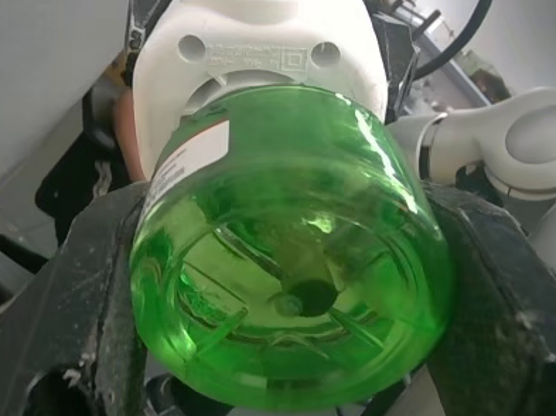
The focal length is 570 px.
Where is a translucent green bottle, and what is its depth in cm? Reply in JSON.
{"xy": [292, 263], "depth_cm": 7.6}
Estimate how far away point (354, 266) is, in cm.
7.6
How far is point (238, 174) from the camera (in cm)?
7.1
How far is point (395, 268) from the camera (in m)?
0.074
